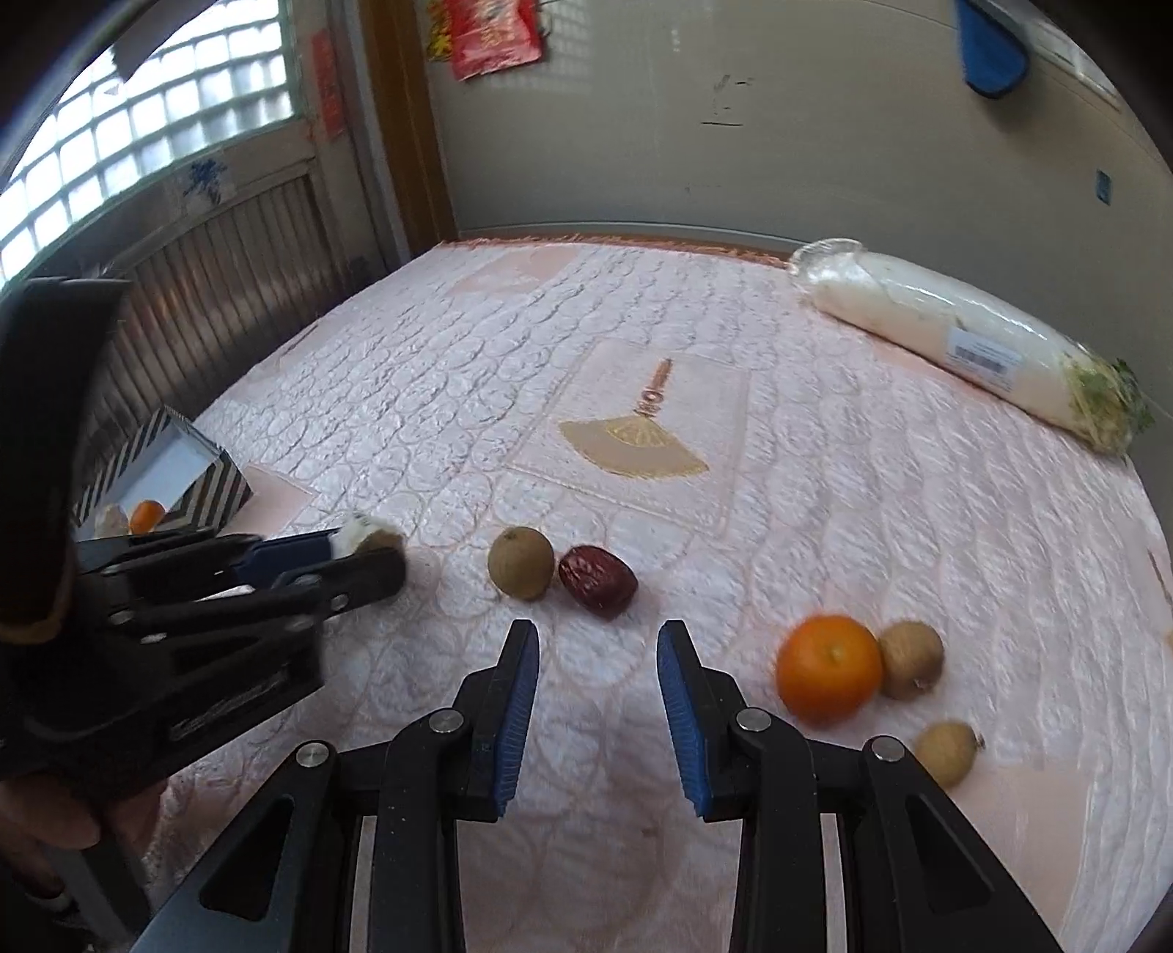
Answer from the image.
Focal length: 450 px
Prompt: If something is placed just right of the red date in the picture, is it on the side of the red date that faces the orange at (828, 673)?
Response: yes

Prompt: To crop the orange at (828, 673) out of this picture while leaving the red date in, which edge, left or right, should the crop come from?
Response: right

